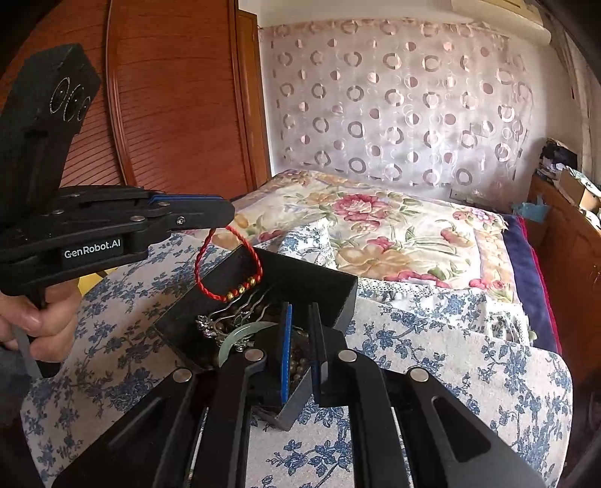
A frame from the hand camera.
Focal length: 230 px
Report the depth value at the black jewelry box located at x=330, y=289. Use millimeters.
198 millimeters.

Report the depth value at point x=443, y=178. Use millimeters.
1568 millimeters.

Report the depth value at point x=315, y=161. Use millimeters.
2050 millimeters.

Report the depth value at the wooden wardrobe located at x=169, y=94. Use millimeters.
687 millimeters.

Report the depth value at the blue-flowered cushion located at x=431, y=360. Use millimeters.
166 millimeters.

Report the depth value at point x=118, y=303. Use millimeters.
254 millimeters.

